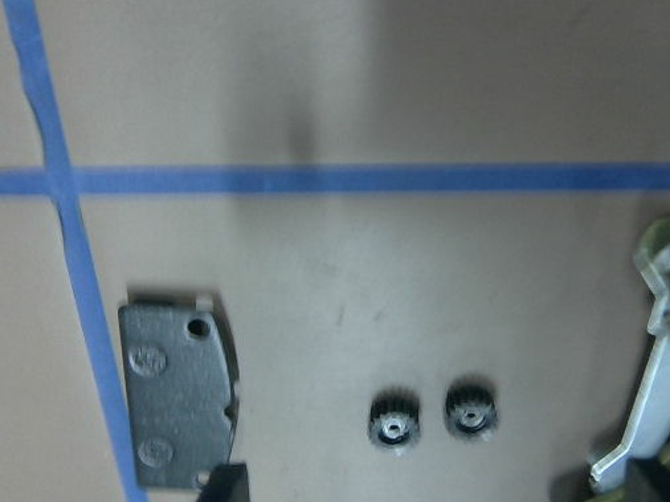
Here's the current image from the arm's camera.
How far ahead of the fingertips, along the gripper's axis, is the small black toothed bearing gear at (470, 408)? Measure in inches. Roughly is fine. Just the number. Answer: 3
Is the closest approach of the TCP's axis to the small black toothed bearing gear at (470, 408) within 0.38 inches? True or false? Answer: false
